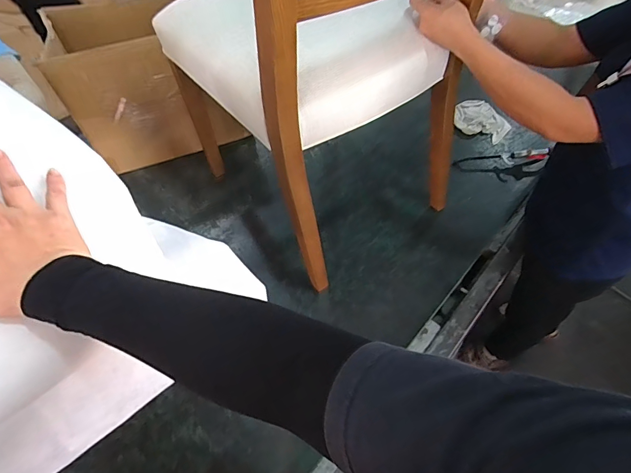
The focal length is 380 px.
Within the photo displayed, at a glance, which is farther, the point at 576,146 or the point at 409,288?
the point at 409,288

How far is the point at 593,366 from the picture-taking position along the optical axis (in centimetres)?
152.4

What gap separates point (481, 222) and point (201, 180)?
0.811 metres

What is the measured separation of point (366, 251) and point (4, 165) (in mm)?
700

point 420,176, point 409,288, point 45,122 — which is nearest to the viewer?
point 45,122

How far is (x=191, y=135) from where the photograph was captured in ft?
3.843

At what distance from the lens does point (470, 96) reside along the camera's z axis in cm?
131.0

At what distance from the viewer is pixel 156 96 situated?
108.3cm

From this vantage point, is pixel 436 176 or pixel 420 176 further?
pixel 420 176

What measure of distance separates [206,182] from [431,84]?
2.271ft

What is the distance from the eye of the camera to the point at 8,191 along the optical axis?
1.283ft

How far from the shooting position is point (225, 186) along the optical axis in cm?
114.7

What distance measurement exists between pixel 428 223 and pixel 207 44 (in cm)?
66.4

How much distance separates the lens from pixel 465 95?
4.377 ft

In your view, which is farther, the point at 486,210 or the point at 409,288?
the point at 486,210

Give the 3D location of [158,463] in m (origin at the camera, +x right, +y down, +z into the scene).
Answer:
(-0.279, 0.408, 0.713)

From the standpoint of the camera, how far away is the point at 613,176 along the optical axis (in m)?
0.594

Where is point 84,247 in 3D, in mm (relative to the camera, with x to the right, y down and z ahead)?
(-222, 11, 391)

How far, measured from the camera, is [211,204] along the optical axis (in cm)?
110.7

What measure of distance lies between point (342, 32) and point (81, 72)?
70.4 cm

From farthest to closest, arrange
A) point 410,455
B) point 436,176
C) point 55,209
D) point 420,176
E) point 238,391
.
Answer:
1. point 420,176
2. point 436,176
3. point 55,209
4. point 238,391
5. point 410,455

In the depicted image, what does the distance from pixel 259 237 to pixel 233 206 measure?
13.7 centimetres

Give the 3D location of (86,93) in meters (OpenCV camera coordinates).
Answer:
(-0.572, -0.360, 1.015)
